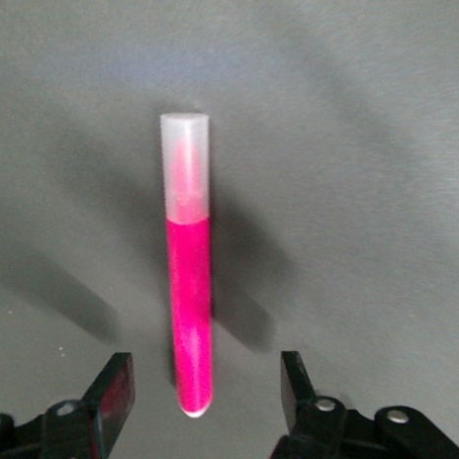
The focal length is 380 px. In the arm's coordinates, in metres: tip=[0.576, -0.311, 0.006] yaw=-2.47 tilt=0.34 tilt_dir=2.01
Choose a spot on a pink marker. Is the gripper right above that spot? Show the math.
Pink marker: at (189, 297)
Spot straight below the gripper: (209, 372)
Gap right in the image: about -0.006 m
Gap up in the image: about 0.042 m
Image right, in the arm's axes = (cos(yaw), sin(yaw)) = (cos(-2.47), sin(-2.47)) = (-0.783, -0.622)
Image up, in the arm's axes = (-sin(yaw), cos(yaw)) = (0.622, -0.783)
Move = gap right * image right + gap up * image up = -0.006 * (-0.783, -0.622) + 0.042 * (0.622, -0.783) = (0.031, -0.029) m
Goal = tip + move = (0.576, -0.311) + (0.031, -0.029) = (0.607, -0.340) m
Length of the move = sqrt(0.031^2 + (-0.029)^2) = 0.042 m
Lined up (within 0.02 m)? 0.042 >= 0.02, so no
